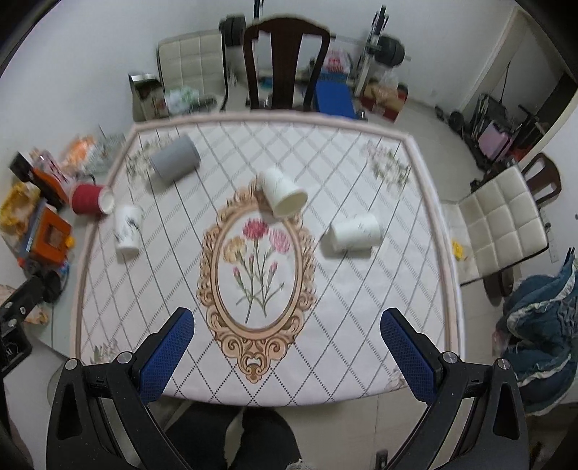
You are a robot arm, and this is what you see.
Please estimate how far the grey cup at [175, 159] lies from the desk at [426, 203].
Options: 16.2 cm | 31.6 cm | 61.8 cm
61.8 cm
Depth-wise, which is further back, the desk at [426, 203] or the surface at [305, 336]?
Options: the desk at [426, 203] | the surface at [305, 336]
the desk at [426, 203]
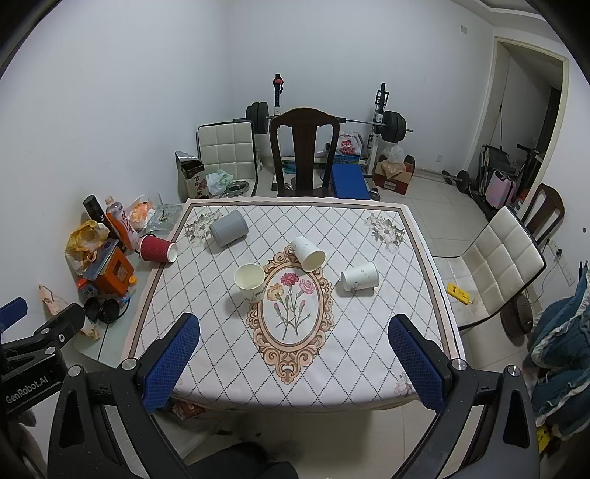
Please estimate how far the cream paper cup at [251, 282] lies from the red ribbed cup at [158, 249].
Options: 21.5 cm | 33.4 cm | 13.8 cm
33.4 cm
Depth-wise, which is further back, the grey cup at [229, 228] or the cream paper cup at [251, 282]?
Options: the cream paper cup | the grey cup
the grey cup
